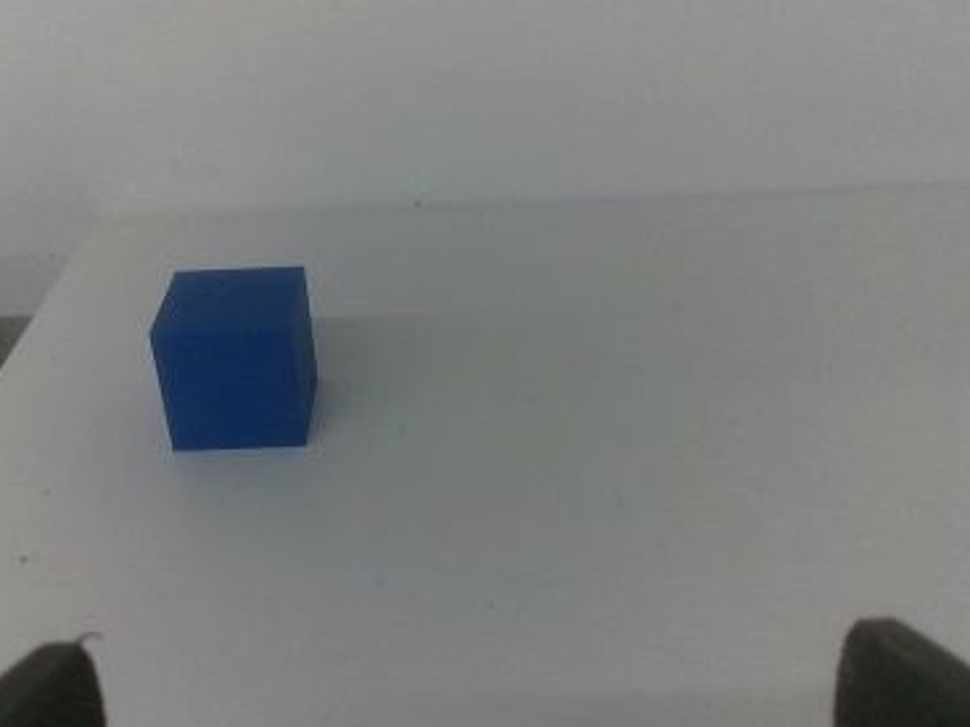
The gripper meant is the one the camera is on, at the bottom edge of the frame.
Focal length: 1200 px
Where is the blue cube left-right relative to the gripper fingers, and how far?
Left 7.1 cm.
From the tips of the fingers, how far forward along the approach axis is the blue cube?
29.4 cm.
